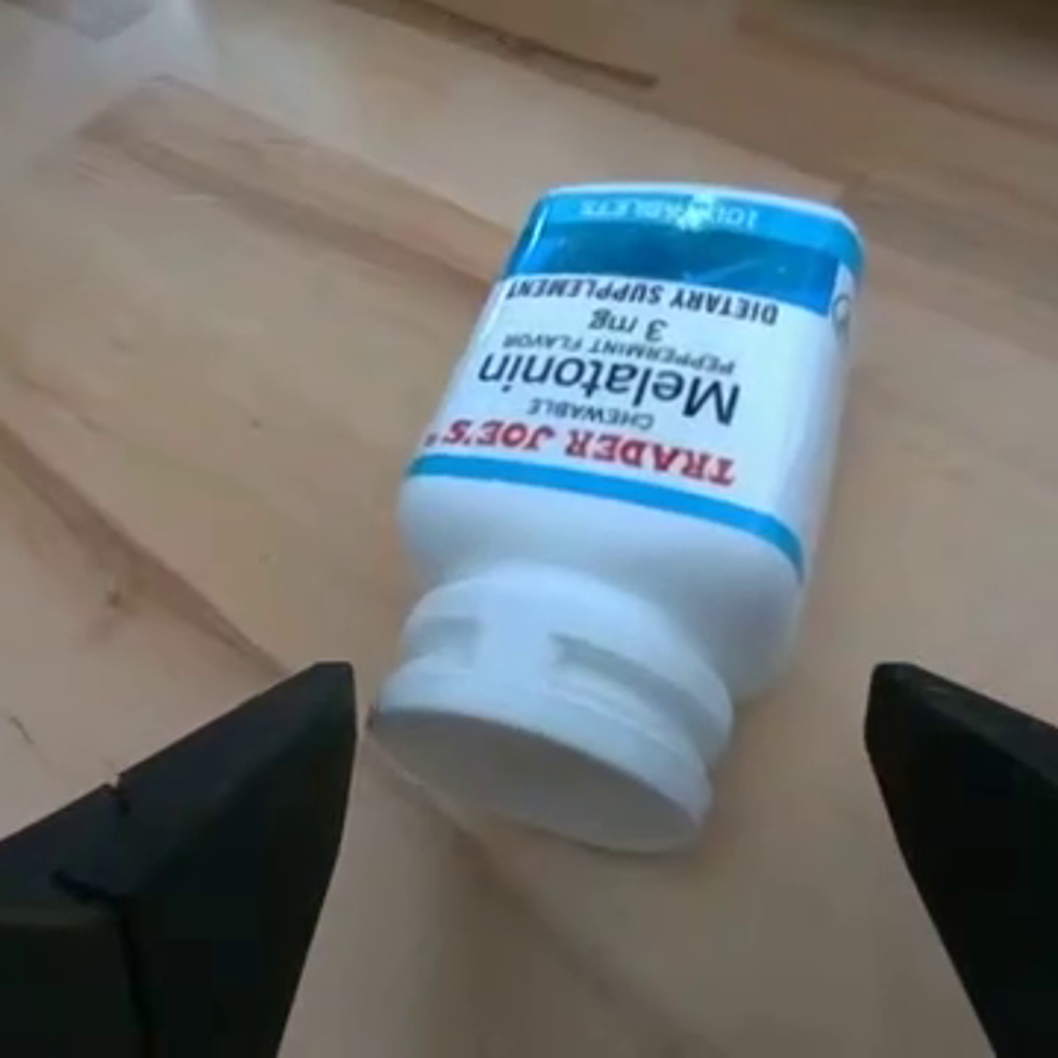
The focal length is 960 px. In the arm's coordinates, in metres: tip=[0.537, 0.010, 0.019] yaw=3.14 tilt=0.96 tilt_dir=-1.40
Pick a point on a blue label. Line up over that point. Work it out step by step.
Blue label: pixel (636, 415)
Where the gripper would land: (625, 695)
Gap right in the image ≈ 0.005 m
Gap up in the image ≈ 0.028 m
Image right, in the arm's axes = (cos(yaw), sin(yaw)) = (cos(3.14), sin(3.14)) = (-1.000, 0.002)
Image up, in the arm's axes = (-sin(yaw), cos(yaw)) = (-0.002, -1.000)
Move = gap right * image right + gap up * image up = 0.005 * (-1.000, 0.002) + 0.028 * (-0.002, -1.000) = (-0.005, -0.028) m
Target = tip + move = (0.537, 0.010) + (-0.005, -0.028) = (0.532, -0.018) m
Distance to move = sqrt((-0.005)^2 + (-0.028)^2) = 0.028 m
Already lined up (within 0.02 m)? 0.028 >= 0.02, so no
